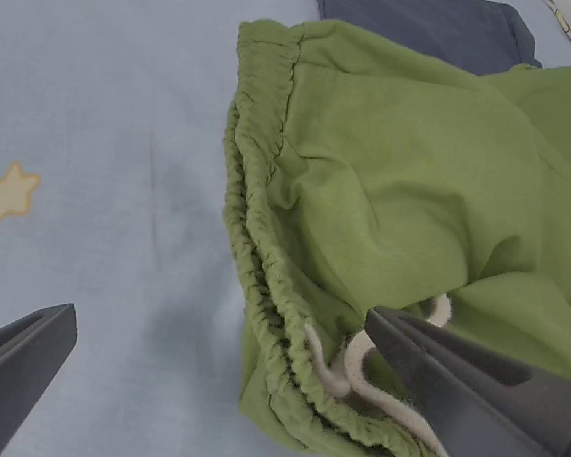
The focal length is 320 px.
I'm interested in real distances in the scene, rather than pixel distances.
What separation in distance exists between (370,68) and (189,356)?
0.157m

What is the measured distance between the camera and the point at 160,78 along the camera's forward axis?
175mm

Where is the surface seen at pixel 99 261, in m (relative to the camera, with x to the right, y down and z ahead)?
(-0.082, 0.018, 0.129)

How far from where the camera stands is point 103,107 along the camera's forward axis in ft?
0.517

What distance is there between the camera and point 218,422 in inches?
4.69

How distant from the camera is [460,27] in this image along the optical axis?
0.836 ft

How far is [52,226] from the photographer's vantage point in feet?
0.419

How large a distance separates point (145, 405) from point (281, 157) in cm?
11.9

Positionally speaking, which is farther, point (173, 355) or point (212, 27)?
point (212, 27)

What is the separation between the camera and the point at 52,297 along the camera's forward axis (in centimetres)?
11.8

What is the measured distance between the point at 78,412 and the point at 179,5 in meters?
0.277

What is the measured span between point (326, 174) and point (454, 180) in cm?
5.4

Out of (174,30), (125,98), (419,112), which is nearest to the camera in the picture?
(419,112)

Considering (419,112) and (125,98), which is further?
(125,98)

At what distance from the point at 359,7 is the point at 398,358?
0.268 m

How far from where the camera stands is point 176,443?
0.367ft

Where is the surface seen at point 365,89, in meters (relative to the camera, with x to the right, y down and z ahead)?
(0.041, -0.065, 0.145)

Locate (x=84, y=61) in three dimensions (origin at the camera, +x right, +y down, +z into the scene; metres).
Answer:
(-0.134, -0.109, 0.167)

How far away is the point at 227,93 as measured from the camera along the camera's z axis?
0.181m

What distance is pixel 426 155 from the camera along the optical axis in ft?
0.431

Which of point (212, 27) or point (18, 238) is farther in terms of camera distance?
point (212, 27)

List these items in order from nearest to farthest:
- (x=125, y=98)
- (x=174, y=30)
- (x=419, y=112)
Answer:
1. (x=419, y=112)
2. (x=125, y=98)
3. (x=174, y=30)

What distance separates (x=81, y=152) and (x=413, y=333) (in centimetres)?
16.9
